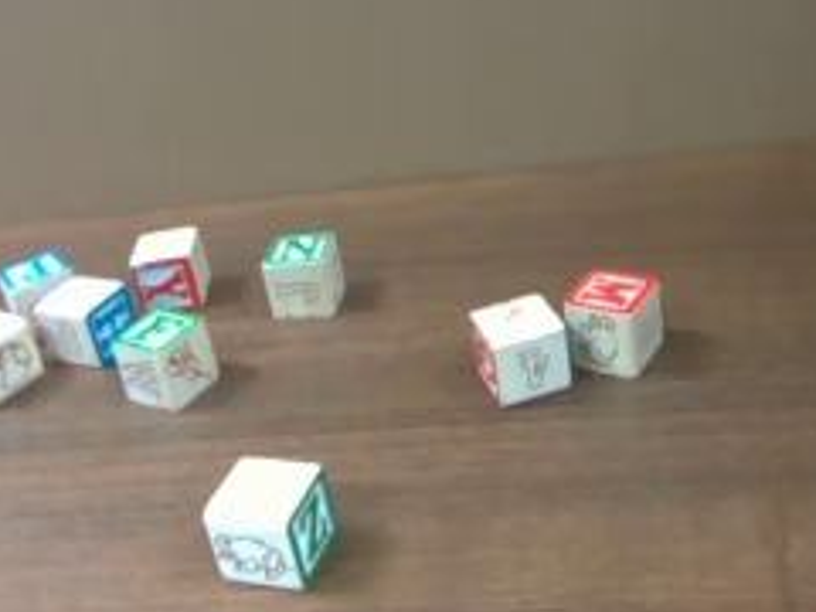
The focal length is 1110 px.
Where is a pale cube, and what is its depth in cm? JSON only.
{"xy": [168, 362], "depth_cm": 45.3}
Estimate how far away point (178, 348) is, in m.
0.456
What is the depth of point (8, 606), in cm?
36.8
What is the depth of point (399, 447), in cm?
41.8
